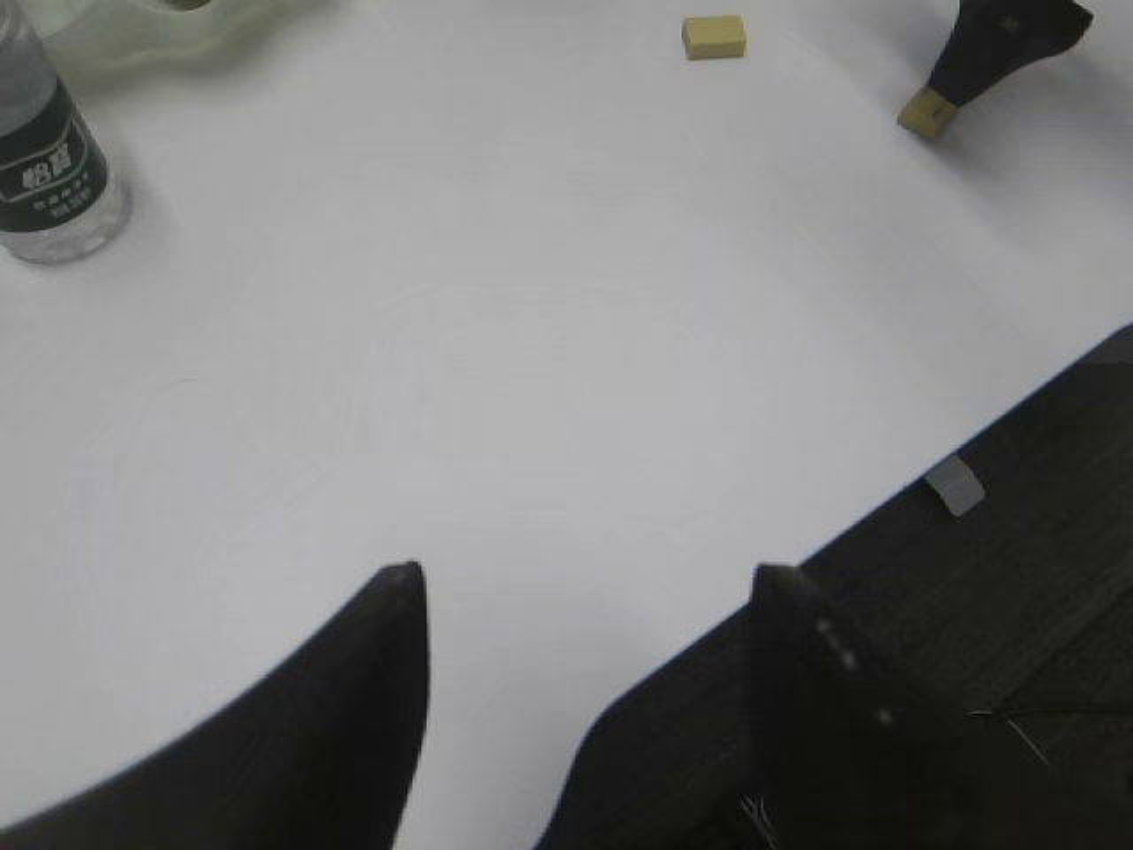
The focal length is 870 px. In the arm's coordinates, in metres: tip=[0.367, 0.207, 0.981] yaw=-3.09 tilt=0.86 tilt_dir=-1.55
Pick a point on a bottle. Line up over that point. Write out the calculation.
Bottle: at (64, 204)
Where the gripper would land: (548, 769)
Error right in the image ≈ -0.211 m
Error up in the image ≈ 0.217 m
Image right, in the arm's axes = (cos(yaw), sin(yaw)) = (cos(-3.09), sin(-3.09)) = (-0.999, -0.052)
Image up, in the arm's axes = (-sin(yaw), cos(yaw)) = (0.052, -0.999)
Move = error right × image right + error up × image up = -0.211 × (-0.999, -0.052) + 0.217 × (0.052, -0.999) = (0.222, -0.206) m
Target = tip + move = (0.367, 0.207) + (0.222, -0.206) = (0.589, 0.001) m
Length of the move = √(0.222² + (-0.206)²) = 0.303 m
Lined up before the move (within 0.02 m)? 0.303 ≥ 0.02, so no
